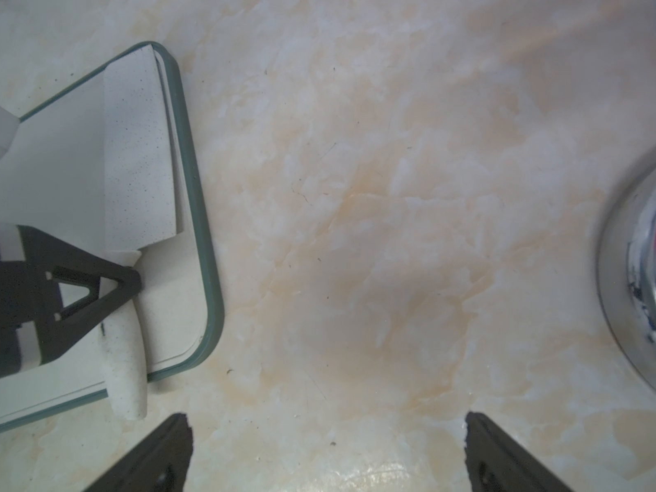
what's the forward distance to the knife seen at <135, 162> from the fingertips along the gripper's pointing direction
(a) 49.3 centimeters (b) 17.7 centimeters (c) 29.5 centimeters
b
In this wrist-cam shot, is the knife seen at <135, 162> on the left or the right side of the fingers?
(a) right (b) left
b
